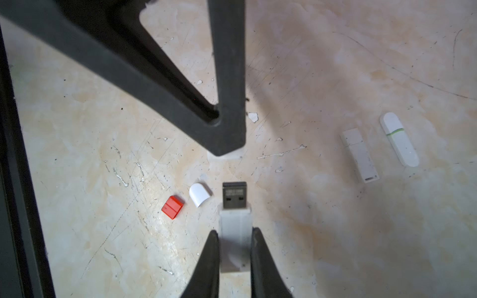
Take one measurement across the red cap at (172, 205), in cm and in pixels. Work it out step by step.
Actual size ≈ 1.8 cm
Endpoints: (167, 214), (177, 199)
Size in pixels = √((177 - 167)² + (214 - 199)²) = 18 px
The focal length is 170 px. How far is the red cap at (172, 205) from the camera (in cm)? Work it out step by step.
Distance = focal length · actual size / size in pixels = 170 · 1.8 / 18 = 17.0 cm
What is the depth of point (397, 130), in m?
0.191
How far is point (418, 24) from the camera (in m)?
0.224
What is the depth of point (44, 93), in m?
0.213
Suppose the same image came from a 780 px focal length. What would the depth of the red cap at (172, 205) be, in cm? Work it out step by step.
Distance = focal length · actual size / size in pixels = 780 · 1.8 / 18 = 78.0 cm
